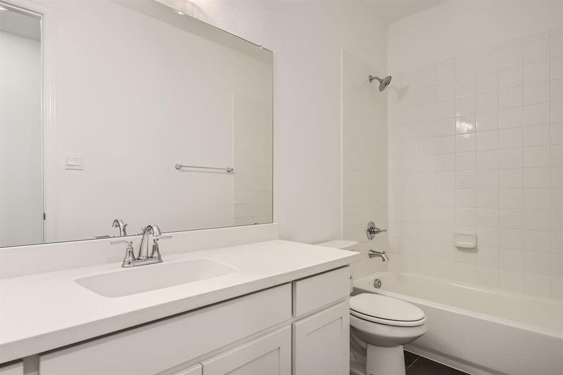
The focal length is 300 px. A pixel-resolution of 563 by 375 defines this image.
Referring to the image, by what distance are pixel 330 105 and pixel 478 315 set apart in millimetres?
1543

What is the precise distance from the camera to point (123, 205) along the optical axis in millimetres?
1144

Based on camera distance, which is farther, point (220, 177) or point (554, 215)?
point (554, 215)

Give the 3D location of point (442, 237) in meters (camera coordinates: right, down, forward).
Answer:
(1.26, 0.39, 2.36)

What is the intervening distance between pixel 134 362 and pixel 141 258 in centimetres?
48

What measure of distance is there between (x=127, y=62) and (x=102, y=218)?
2.00 feet

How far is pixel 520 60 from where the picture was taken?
2.04 m

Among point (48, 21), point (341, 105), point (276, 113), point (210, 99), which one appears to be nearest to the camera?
point (48, 21)

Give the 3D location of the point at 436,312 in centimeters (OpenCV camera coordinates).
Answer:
(92, 74, 177)

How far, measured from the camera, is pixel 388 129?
2.70m

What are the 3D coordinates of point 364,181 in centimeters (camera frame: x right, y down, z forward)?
(66, -5, 238)

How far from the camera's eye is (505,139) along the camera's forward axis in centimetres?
209

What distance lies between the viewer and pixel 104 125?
43.6 inches

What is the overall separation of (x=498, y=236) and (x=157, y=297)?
90.4 inches

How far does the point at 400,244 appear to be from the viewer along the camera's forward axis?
102 inches

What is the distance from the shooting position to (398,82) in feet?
8.66

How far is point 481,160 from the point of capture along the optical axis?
7.20 ft

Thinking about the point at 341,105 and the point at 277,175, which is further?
the point at 341,105

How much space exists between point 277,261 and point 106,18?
43.9 inches

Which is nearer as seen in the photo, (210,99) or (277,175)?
(210,99)

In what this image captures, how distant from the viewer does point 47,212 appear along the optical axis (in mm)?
993

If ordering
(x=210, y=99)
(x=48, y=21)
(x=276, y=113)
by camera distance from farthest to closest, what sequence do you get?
(x=276, y=113)
(x=210, y=99)
(x=48, y=21)

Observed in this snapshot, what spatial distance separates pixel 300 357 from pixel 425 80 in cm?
234
